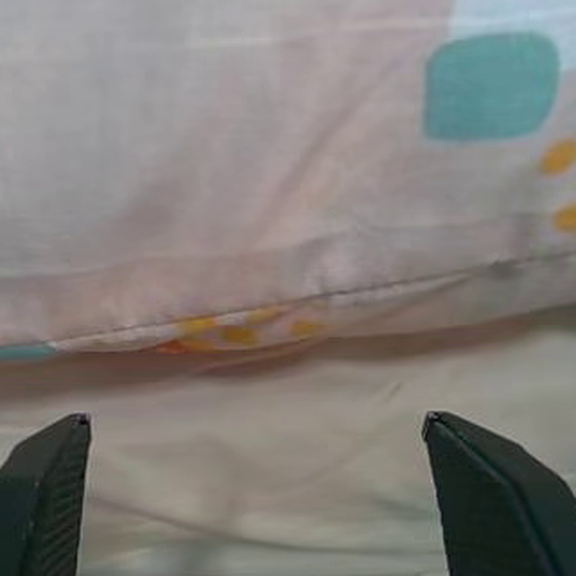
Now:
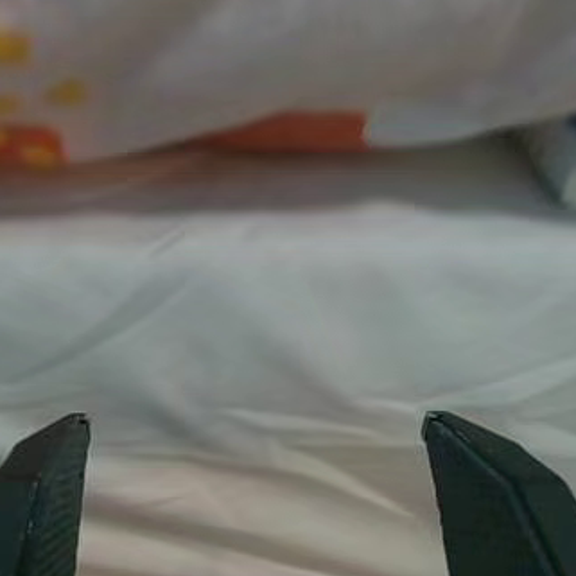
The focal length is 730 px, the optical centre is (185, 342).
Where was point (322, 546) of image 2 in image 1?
hidden
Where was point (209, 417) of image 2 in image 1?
[416, 493]
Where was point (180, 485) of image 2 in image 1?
[387, 531]
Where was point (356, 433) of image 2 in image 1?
hidden
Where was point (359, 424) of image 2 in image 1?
hidden
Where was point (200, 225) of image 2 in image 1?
[419, 384]
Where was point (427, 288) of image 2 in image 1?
out of view
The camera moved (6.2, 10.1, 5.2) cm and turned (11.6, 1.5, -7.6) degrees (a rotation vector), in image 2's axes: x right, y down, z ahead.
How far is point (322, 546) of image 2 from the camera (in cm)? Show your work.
Same point in image 1: hidden, so can't triangulate
Depth ≈ 24.4 cm
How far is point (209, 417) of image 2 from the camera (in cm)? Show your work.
Same point in image 1: (416, 493)
Lens distortion: small
Corrected for the turn = (416, 493) rotated by (-11.6, -1.5, 7.6) degrees = (377, 685)
Disparity in y = 685 - 417 = 268 px
Pixels from centre = 685 - 342 = 343 px
Depth = (focal length * move down - pixels from centre * move ahead) / disparity = (730 * 10.1 - 343 * 5.2) / 268 = (7373 - 1783.6) / 268 = 5589.4 / 268 = 20.9 cm
